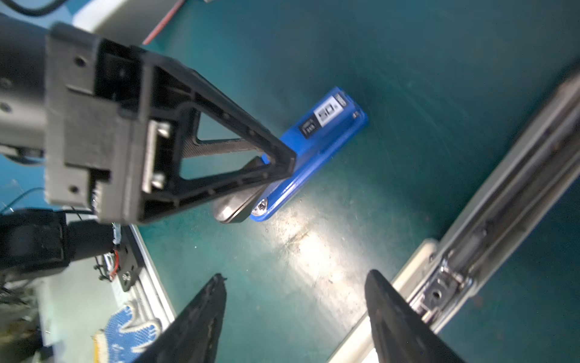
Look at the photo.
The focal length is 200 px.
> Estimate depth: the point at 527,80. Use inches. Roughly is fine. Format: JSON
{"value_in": 5}
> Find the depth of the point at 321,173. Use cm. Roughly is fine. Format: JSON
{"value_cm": 19}
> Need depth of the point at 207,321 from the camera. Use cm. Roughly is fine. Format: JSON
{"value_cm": 8}
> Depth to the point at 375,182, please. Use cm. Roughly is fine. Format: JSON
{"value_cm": 17}
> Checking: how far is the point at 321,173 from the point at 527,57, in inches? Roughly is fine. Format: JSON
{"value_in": 6}
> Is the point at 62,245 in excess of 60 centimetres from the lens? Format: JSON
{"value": false}
